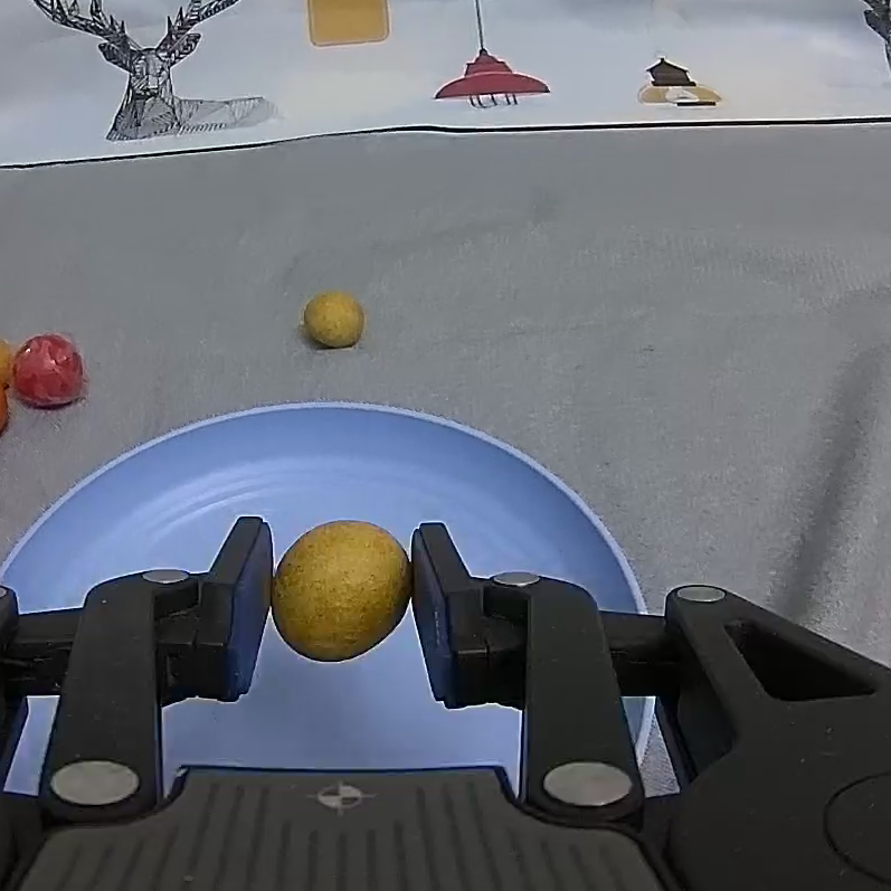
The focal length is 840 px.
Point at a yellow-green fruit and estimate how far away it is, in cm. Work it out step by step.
Position in the image: (341, 586)
Edges: (340, 521), (340, 661)
Span in pixels = 661 − 521 = 140 px
Real span ≈ 2.3 cm
Depth = focal length × real span ÷ span in pixels = 840 × 2.3 ÷ 140 = 13.8 cm
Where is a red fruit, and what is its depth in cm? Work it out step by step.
Position in the image: (49, 369)
Edges: (48, 334), (48, 407)
Span in pixels = 407 − 334 = 73 px
Real span ≈ 3.1 cm
Depth = focal length × real span ÷ span in pixels = 840 × 3.1 ÷ 73 = 35.7 cm
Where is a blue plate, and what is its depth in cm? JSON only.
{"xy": [297, 465], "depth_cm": 29.9}
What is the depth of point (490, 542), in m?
0.269
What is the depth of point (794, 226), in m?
0.412
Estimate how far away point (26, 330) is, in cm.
40.1
